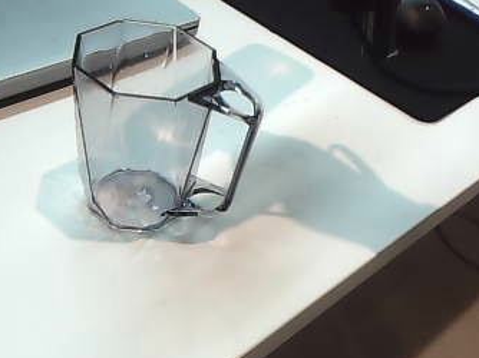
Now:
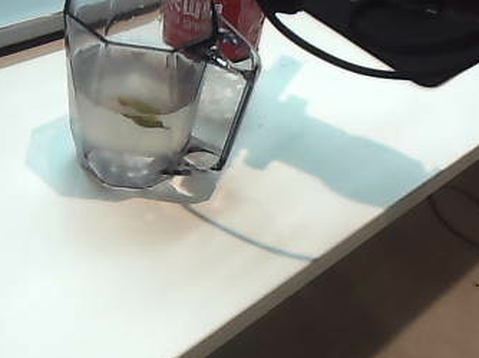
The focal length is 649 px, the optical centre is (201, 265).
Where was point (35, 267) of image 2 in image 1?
[46, 309]
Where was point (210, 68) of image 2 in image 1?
[212, 114]
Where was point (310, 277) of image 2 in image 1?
[317, 312]
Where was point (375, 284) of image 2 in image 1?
[384, 312]
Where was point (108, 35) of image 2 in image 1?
[115, 82]
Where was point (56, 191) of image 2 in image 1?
[66, 234]
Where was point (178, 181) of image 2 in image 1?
[185, 221]
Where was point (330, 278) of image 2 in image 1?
[339, 308]
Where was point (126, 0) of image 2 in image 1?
[132, 46]
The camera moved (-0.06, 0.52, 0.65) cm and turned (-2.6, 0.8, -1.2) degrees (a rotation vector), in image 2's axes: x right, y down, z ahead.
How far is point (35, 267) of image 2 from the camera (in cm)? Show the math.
Match in image 1: (46, 309)
Lens distortion: small
With the camera's turn undone = (46, 309) rotated by (2.6, -0.8, 1.2) degrees = (36, 276)
Disparity in y = 276 - 267 = 9 px, too small to triangulate
Depth by eye ≈ 34.8 cm
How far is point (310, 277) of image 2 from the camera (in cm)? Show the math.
Match in image 1: (317, 312)
Lens distortion: small
With the camera's turn undone = (317, 312) rotated by (2.6, -0.8, 1.2) degrees = (307, 285)
Disparity in y = 285 - 277 = 8 px, too small to triangulate
Depth by eye ≈ 39.4 cm
